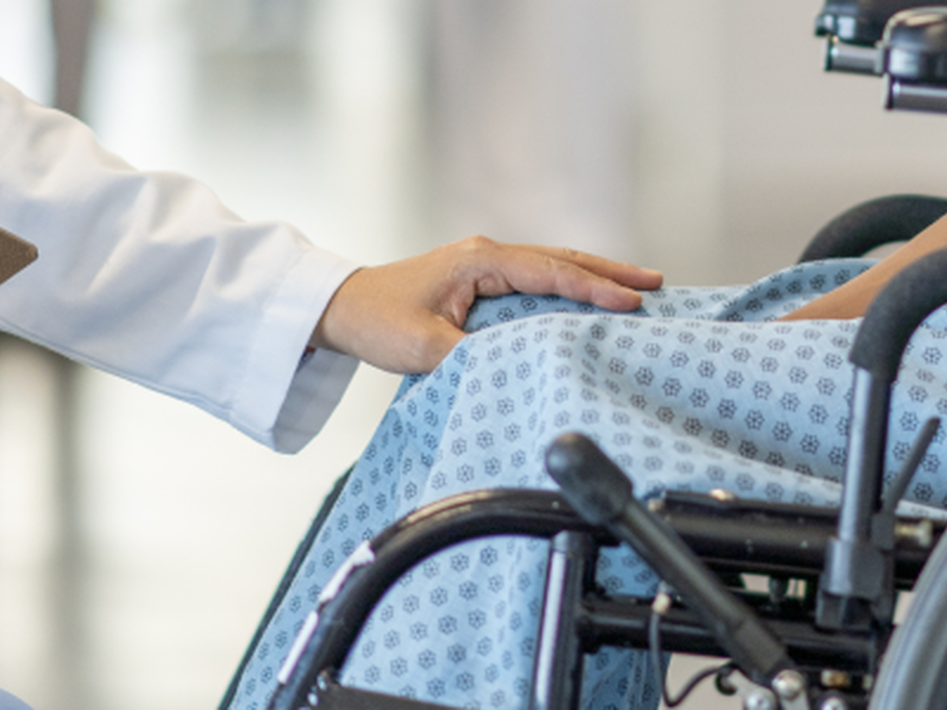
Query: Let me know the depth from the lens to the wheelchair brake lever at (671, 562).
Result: 1007 mm
